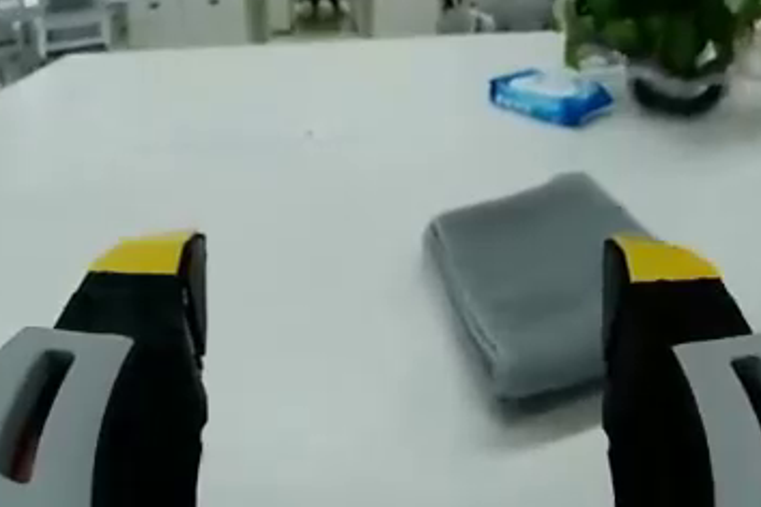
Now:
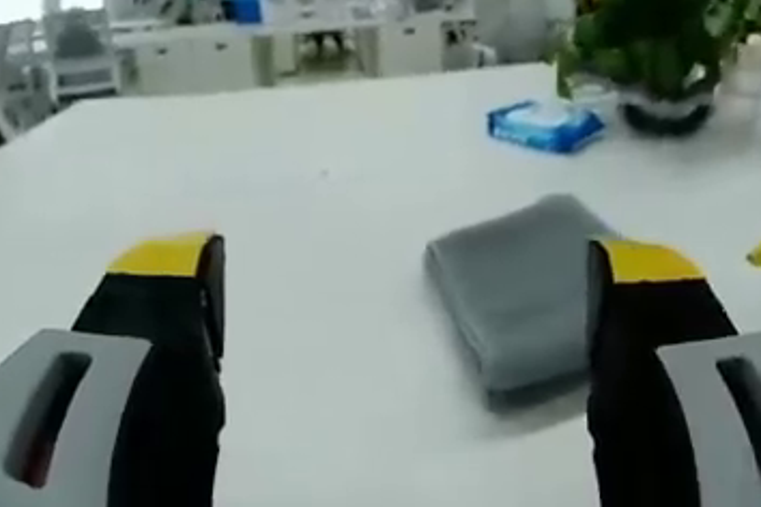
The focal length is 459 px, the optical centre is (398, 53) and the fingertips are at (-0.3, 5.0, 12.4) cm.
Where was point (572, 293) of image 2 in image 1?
[587, 286]
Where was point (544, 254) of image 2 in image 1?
[554, 235]
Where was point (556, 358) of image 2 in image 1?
[575, 363]
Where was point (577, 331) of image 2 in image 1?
[594, 332]
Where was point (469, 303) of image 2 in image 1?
[474, 291]
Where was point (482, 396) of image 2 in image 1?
[489, 395]
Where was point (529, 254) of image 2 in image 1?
[538, 235]
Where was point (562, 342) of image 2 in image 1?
[580, 345]
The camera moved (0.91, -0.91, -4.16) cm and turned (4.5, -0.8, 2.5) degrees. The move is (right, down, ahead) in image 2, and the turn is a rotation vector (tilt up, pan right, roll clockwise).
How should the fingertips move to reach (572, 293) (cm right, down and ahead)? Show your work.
In image 1: (587, 286)
Lens distortion: too large to triangulate
Depth ≈ 27.1 cm
Right of the camera ≈ 12.1 cm
Down from the camera ≈ 16.7 cm
Offset = (right, down, depth) - fingertips = (12.1, 16.7, 27.1) - (-0.3, 5.0, 12.4) = (12.4, 11.7, 14.7) cm
If I closed now, would that point be between the fingertips? no
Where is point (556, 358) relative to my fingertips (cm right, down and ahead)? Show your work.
In image 1: (575, 363)
Lens distortion: too large to triangulate
Depth ≈ 21.5 cm
Right of the camera ≈ 9.4 cm
Down from the camera ≈ 18.1 cm
Offset = (right, down, depth) - fingertips = (9.4, 18.1, 21.5) - (-0.3, 5.0, 12.4) = (9.7, 13.1, 9.1) cm
If I closed now, would that point be between the fingertips? no
